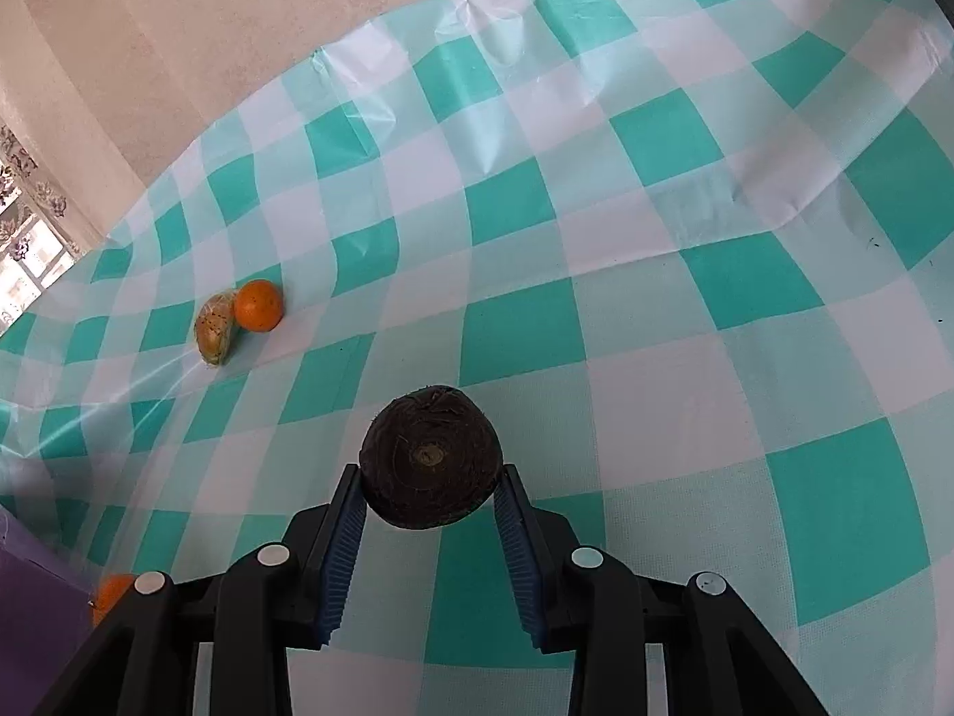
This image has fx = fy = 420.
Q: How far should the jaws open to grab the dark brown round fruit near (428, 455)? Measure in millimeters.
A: I'd estimate 40 mm.
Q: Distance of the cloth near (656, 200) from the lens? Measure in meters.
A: About 0.197 m from the camera.
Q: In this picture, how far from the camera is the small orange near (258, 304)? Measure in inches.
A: The camera is 12.0 in from the small orange near (258, 304).
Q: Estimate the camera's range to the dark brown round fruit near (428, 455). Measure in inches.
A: The depth is 4.5 in.
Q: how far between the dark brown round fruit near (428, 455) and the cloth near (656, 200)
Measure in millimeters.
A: The distance is about 193 mm.
